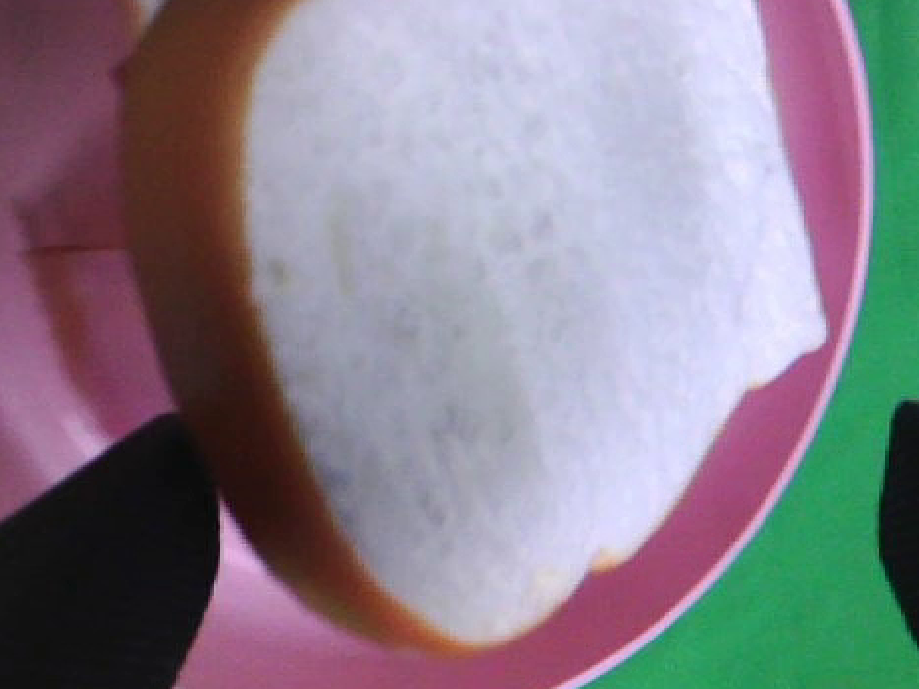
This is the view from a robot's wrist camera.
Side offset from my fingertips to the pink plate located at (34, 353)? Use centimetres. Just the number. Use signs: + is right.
-8.7
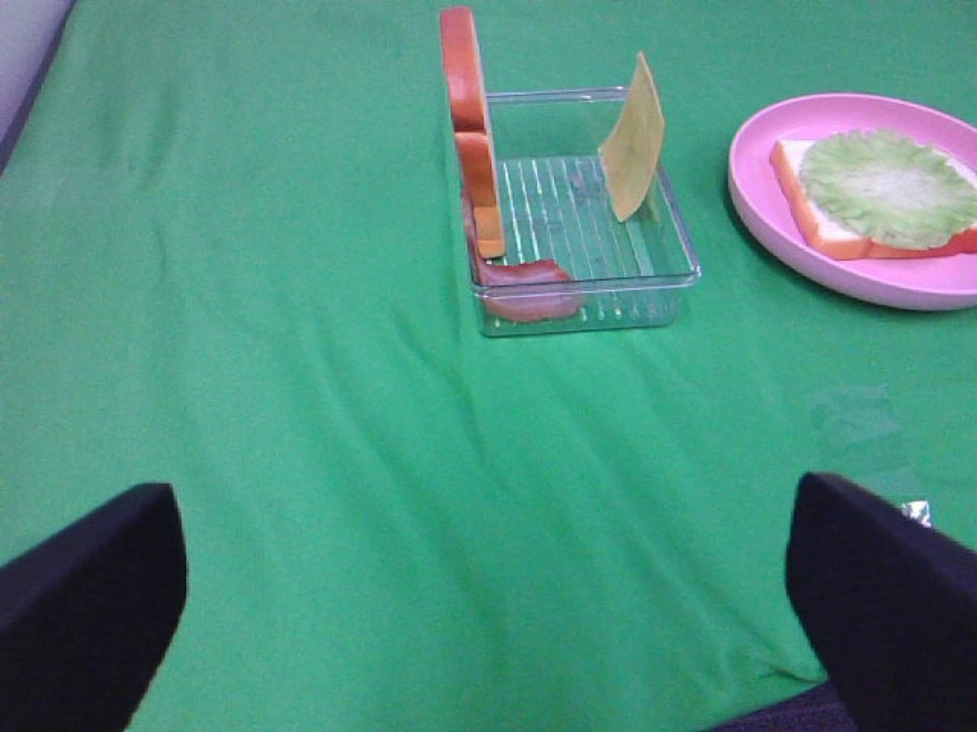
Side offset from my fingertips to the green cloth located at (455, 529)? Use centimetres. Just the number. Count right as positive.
-1.2
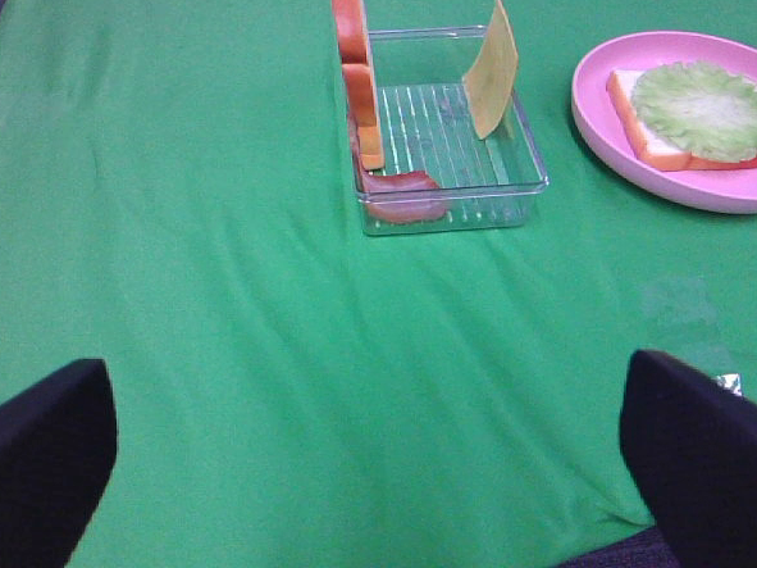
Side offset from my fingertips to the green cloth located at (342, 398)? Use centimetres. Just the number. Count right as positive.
-1.2
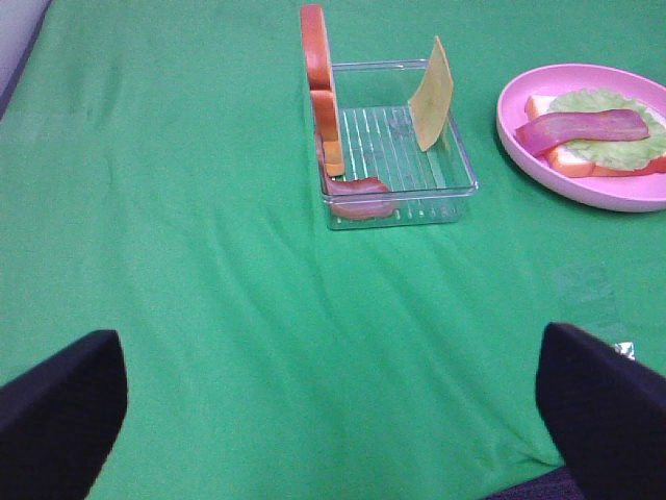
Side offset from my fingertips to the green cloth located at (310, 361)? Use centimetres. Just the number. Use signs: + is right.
-1.2
